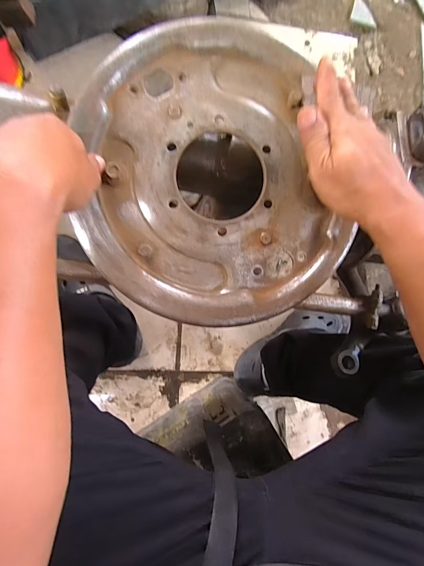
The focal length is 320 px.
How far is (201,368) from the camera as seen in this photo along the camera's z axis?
2.213 feet

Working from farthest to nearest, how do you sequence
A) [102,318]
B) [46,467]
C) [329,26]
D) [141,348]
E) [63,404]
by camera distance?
[329,26] → [141,348] → [102,318] → [63,404] → [46,467]

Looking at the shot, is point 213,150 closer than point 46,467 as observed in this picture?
No

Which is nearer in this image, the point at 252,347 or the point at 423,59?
the point at 252,347

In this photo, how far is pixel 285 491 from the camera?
321 mm

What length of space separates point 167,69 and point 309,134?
0.521ft

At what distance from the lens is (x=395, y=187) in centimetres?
25.8

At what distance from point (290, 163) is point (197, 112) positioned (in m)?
0.110

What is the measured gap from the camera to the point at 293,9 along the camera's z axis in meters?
0.745

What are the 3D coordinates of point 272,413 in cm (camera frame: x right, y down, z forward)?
(13.2, 28.3, 68.7)

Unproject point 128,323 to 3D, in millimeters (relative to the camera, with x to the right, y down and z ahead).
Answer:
(-139, 68, 527)

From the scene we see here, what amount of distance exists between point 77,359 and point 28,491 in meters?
0.253

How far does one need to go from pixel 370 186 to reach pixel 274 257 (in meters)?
0.113

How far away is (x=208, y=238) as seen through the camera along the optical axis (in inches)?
12.86

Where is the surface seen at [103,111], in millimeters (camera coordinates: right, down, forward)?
(-105, -165, 306)

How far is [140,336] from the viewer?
24.77 inches

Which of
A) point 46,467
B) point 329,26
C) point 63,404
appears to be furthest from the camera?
point 329,26

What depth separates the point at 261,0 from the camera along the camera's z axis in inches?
28.86

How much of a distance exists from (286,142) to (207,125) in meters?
0.086

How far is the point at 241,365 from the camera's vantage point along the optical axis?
2.123 ft

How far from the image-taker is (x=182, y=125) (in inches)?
12.67

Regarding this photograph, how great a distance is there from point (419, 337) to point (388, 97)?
29.63 inches

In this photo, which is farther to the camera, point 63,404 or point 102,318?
point 102,318
